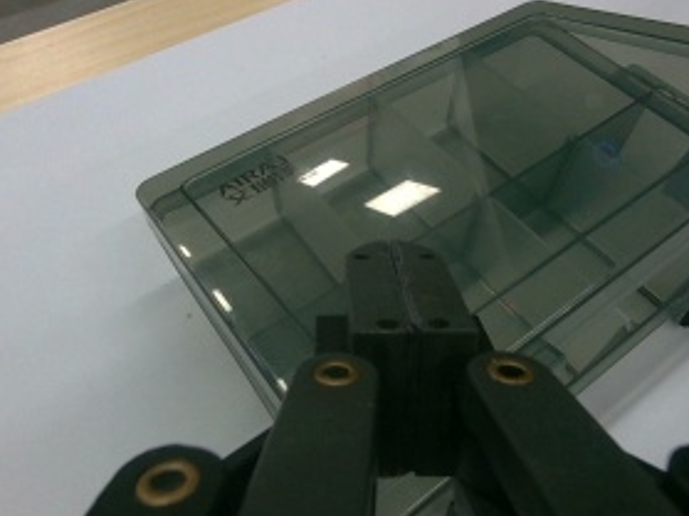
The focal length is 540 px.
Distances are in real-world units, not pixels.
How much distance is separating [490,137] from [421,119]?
0.093ft

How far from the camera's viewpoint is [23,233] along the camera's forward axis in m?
0.228

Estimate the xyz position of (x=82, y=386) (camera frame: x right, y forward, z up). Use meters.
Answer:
(-0.093, 0.191, -0.046)

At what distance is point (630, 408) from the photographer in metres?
0.184

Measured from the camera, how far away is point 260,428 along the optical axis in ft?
0.600

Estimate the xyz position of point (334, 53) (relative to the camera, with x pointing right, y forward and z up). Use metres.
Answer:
(-0.005, 0.294, 0.114)

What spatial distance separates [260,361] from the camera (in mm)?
147

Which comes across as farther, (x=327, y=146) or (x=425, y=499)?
(x=327, y=146)

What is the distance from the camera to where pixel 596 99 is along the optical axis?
21.6 cm

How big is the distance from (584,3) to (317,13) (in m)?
0.164

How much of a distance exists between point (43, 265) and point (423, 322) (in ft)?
0.638

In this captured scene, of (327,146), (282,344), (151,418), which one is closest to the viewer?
(282,344)

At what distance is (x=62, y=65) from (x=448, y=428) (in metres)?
0.338

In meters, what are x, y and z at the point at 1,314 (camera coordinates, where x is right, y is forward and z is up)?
(-0.133, 0.207, -0.022)

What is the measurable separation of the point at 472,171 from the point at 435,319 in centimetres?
13.2

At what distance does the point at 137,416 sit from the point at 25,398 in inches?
1.62

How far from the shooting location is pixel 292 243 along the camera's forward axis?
182 mm

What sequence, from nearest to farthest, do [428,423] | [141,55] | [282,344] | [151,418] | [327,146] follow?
[428,423] → [282,344] → [151,418] → [327,146] → [141,55]

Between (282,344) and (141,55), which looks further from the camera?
(141,55)

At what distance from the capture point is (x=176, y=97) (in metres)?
0.275

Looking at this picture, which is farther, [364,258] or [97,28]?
[97,28]

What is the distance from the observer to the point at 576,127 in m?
0.208

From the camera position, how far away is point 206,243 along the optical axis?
0.177m
